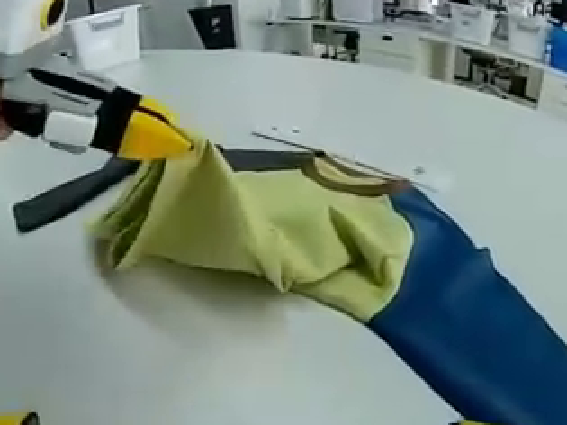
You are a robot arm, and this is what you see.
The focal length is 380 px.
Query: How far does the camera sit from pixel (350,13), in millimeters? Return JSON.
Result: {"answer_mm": 2216}
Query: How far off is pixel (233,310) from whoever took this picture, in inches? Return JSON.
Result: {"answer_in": 11}
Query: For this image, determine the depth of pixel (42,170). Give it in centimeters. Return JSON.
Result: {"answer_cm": 51}
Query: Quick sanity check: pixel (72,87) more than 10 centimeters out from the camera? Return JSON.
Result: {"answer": true}
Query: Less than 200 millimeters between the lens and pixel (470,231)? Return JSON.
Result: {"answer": false}
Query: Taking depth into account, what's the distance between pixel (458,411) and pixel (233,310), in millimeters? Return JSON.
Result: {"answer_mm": 178}
